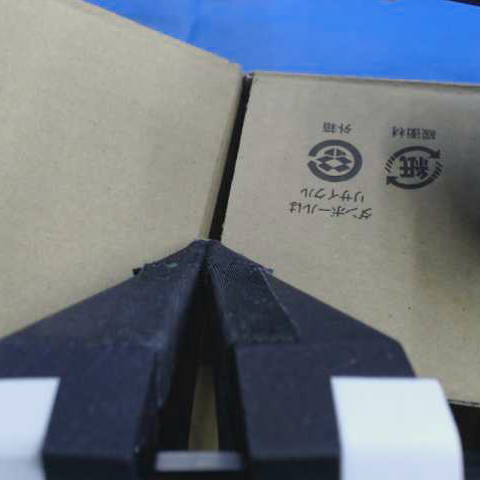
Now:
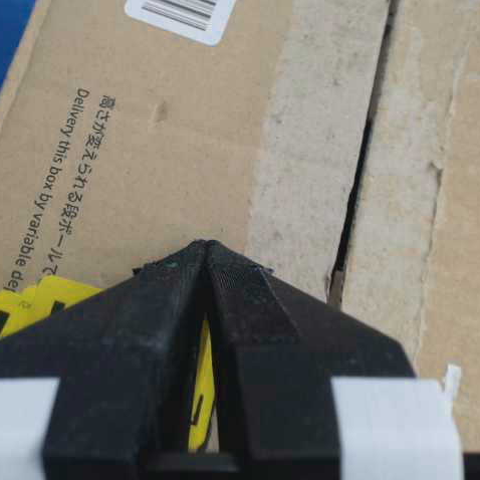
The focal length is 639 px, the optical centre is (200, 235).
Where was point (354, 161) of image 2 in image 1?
out of view
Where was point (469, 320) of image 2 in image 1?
out of view
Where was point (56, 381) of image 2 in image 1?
on the gripper
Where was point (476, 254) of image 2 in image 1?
out of view
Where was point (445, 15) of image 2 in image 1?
out of view
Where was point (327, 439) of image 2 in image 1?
on the gripper
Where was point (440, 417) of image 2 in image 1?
on the gripper
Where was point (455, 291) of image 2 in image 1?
out of view
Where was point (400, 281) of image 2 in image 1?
out of view
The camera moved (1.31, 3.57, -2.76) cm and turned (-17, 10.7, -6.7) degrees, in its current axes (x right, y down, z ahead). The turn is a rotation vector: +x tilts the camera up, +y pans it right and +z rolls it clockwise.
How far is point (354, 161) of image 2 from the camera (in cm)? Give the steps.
Same point in image 1: out of view, so can't triangulate
Depth ≈ 20.6 cm
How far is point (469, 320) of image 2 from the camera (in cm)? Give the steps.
Same point in image 1: out of view, so can't triangulate
Depth ≈ 19.5 cm
